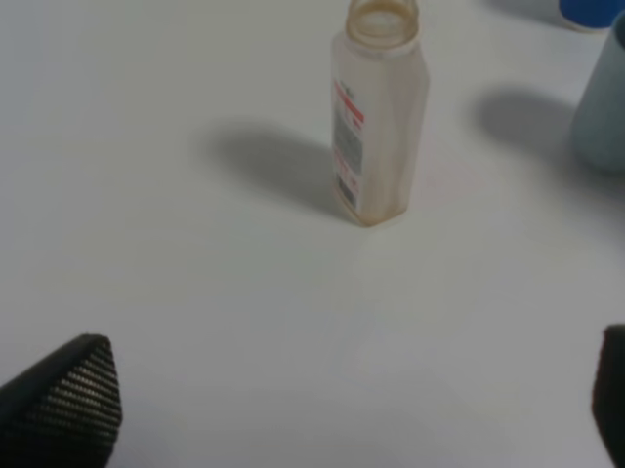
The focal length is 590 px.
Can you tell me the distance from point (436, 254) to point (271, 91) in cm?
19.9

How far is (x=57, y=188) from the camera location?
0.417 metres

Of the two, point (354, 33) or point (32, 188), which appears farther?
point (32, 188)

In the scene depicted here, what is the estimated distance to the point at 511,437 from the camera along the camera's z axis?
0.301 meters

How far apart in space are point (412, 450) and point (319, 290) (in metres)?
0.106

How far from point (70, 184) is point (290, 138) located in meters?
0.159

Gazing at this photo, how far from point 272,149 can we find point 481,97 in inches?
6.74

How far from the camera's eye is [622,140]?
38.5 centimetres

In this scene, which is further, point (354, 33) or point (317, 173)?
point (317, 173)

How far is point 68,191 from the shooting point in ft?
1.361

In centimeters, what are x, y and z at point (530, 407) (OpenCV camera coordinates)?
(11.4, 9.2, 31.1)

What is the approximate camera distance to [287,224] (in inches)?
15.43

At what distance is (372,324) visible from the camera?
0.344 metres

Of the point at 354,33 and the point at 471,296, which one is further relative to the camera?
the point at 471,296

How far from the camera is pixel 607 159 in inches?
15.80

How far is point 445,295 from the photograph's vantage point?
0.355m

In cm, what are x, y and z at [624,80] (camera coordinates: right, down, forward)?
(18.7, -9.0, 35.8)

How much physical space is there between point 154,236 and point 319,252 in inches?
4.27

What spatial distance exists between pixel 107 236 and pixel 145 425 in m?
0.134

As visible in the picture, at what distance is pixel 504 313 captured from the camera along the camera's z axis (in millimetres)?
347

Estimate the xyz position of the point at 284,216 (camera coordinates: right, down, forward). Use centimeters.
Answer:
(-1.8, -0.9, 39.7)
